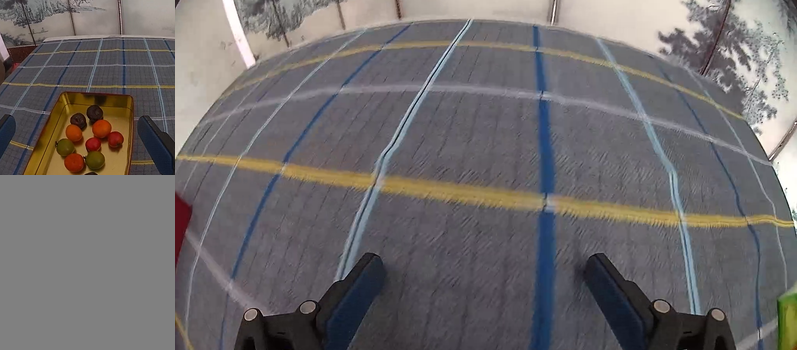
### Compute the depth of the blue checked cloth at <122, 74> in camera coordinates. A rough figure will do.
About 453 millimetres.

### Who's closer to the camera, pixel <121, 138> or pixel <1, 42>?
Pixel <121, 138>.

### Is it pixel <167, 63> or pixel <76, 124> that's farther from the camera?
Pixel <167, 63>.

